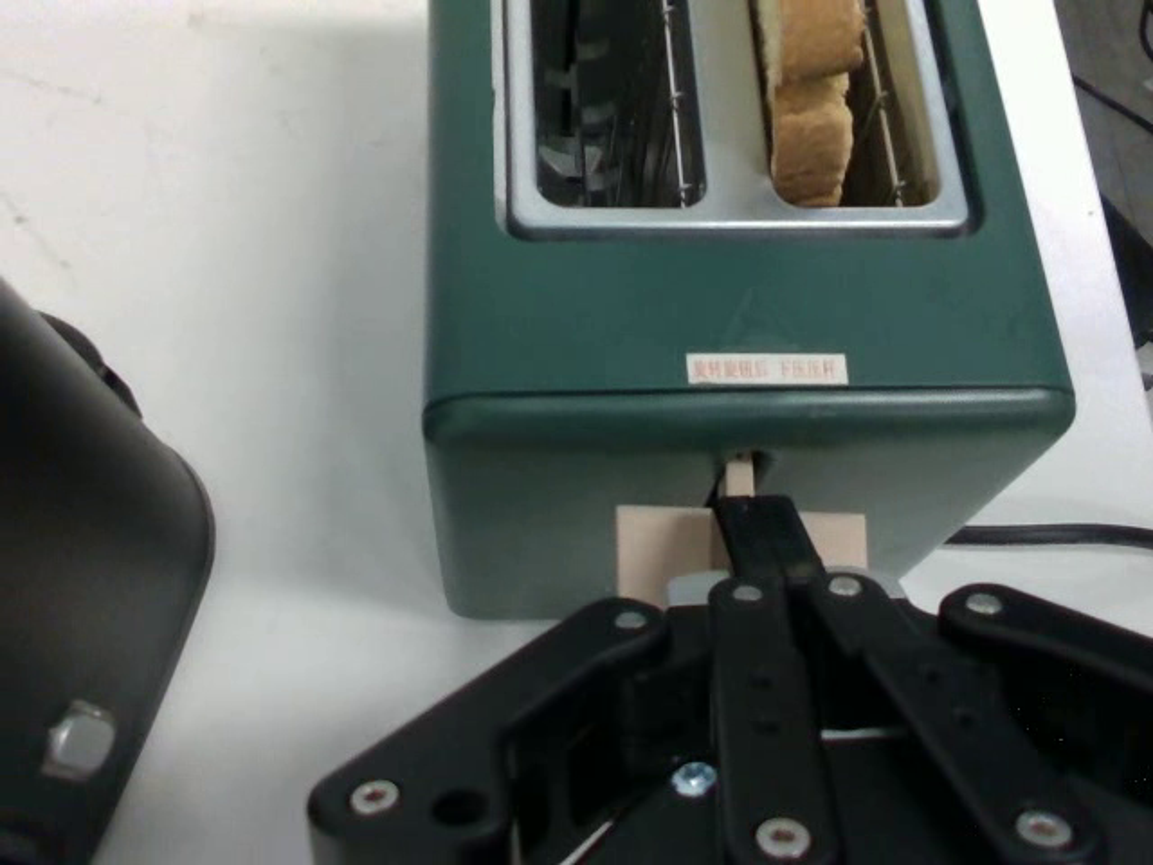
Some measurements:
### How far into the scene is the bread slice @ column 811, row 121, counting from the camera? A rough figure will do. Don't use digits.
twenty-one centimetres

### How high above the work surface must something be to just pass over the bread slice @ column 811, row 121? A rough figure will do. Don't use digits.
eighteen centimetres

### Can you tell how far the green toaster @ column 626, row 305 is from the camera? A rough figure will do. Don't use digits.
twenty-one centimetres

